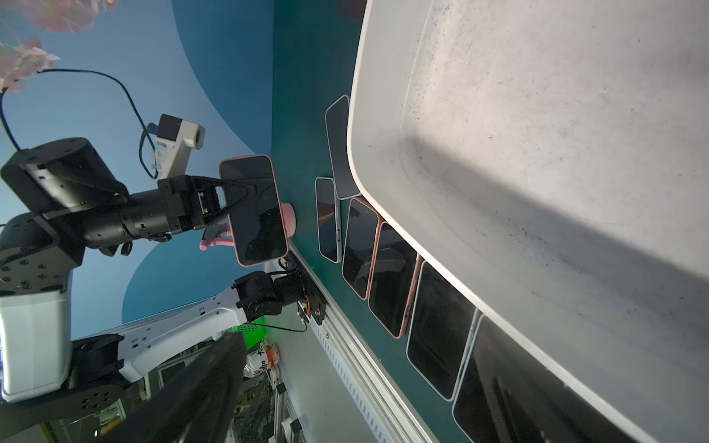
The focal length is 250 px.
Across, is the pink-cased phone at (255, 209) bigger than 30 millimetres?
Yes
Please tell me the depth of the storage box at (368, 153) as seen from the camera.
Around 280 millimetres
